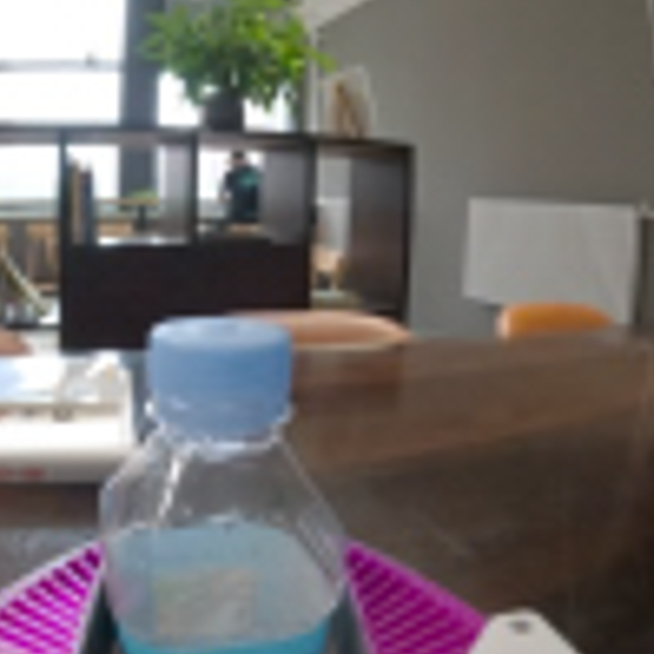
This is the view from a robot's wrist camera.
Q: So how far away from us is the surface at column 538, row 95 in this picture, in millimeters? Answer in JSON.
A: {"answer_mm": 3359}
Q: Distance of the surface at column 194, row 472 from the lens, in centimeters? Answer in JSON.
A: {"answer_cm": 12.4}
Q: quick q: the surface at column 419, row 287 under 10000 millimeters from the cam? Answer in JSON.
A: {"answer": true}
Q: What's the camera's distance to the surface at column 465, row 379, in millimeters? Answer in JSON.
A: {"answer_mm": 738}
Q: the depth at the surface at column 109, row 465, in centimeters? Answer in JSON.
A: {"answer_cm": 39.0}
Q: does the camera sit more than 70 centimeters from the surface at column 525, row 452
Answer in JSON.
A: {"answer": false}
